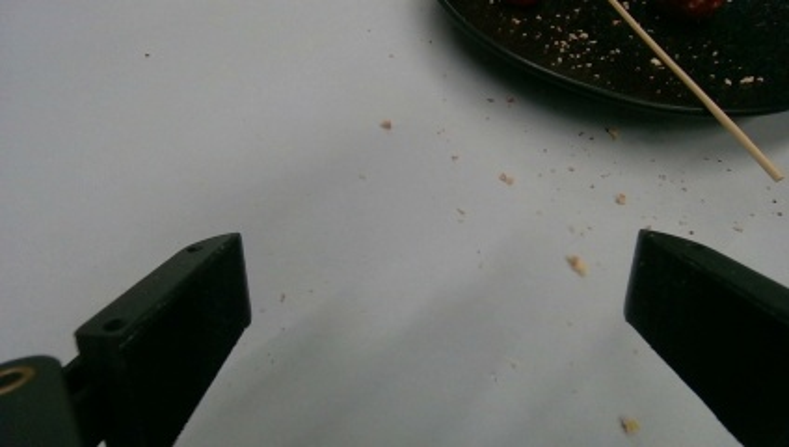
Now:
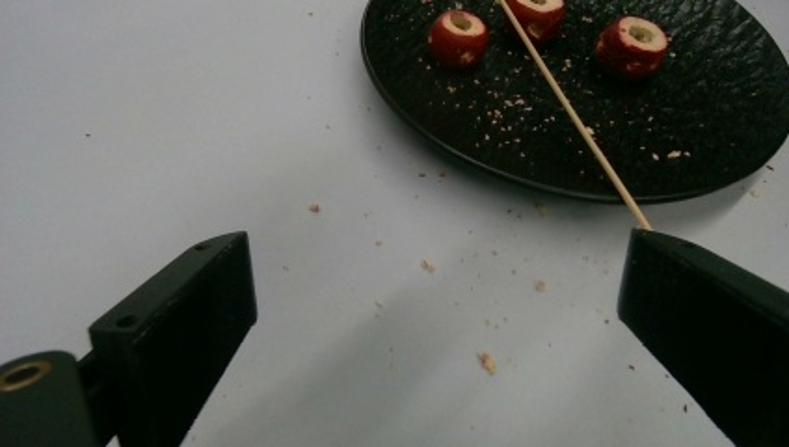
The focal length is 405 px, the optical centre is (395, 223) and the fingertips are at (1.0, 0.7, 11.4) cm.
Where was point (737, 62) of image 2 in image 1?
out of view
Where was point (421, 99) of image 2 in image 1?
[490, 25]
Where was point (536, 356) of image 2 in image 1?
[625, 261]
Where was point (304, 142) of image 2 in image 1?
[369, 68]
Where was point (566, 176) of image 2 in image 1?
[645, 92]
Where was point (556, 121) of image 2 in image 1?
[622, 53]
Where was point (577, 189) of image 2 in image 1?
[660, 101]
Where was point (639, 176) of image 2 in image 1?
[717, 95]
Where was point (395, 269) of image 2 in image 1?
[473, 180]
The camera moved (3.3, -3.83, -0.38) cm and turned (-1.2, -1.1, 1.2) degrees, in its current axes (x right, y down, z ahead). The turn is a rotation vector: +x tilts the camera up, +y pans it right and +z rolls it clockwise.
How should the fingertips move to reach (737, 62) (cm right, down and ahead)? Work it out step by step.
Same point in image 1: out of view, so can't triangulate
Depth: about 20.2 cm
Right of the camera: about 17.3 cm
Down from the camera: about -8.1 cm
From the fingertips = (right, down, depth) - fingertips = (17.3, -8.1, 20.2) - (1.0, 0.7, 11.4) = (16.3, -8.8, 8.8) cm
Between the fingers? no
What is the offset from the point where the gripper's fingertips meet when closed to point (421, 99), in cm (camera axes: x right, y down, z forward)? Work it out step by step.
Same point in image 1: (490, 25)
Lens distortion: small
Without the rotation = (490, 25) rotated by (1.2, 1.1, -1.2) degrees = (495, 11)
Disparity in y = 11 - 99 = -88 px
Pixels from centre = 11 - 223 = -212 px
Depth = (focal length * move down - pixels from centre * move ahead) / disparity = (405 * (-3.83) - (-212) * (-0.38)) / (-88) = (-1551.15 - 80.56) / (-88) = -1631.71 / (-88) = 18.5 cm
Right of the camera = (x - centre x) * depth / focal length = (421 - 395) * 18.5 / 405 = 1.2 cm
Down from the camera = (y - centre y) * depth / focal length = (99 - 223) * 18.5 / 405 = -5.7 cm
From the fingertips = (right, down, depth) - fingertips = (1.2, -5.7, 18.5) - (1.0, 0.7, 11.4) = (0.2, -6.4, 7.1) cm
Between the fingers? no
